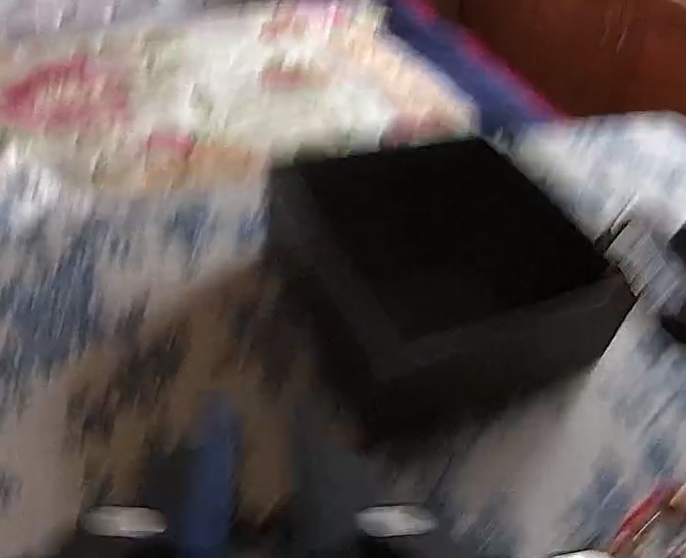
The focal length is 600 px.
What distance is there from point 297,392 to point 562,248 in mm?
141

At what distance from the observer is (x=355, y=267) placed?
0.965 ft

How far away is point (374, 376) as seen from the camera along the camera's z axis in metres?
0.197

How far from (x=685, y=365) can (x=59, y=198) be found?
29.63 inches

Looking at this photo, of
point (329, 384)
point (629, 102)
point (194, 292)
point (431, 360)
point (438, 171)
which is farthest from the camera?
point (629, 102)

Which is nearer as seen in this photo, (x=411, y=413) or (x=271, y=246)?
(x=411, y=413)

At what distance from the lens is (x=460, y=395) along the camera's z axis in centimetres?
22.0

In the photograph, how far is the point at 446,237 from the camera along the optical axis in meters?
0.318

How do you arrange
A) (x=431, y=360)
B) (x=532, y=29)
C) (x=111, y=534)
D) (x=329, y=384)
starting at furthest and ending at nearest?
(x=532, y=29), (x=329, y=384), (x=431, y=360), (x=111, y=534)

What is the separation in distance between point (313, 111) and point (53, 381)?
2.761 feet

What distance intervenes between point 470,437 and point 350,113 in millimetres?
848

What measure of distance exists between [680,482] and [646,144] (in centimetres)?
30.8

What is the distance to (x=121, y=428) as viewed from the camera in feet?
0.722

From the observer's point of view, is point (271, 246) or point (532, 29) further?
point (532, 29)

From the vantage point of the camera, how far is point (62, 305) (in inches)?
10.37

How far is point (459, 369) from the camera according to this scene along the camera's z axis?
205 millimetres

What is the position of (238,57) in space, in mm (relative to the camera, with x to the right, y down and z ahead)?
(-208, -457, 1154)

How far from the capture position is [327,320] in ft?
0.754

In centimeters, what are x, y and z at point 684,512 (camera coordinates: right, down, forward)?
(15.1, 9.9, 21.2)

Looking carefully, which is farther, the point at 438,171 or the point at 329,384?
the point at 438,171

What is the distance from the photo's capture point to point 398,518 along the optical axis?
3.12 inches

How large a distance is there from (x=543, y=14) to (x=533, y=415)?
1.647 meters

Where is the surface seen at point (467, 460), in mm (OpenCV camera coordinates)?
(51, 72, 227)
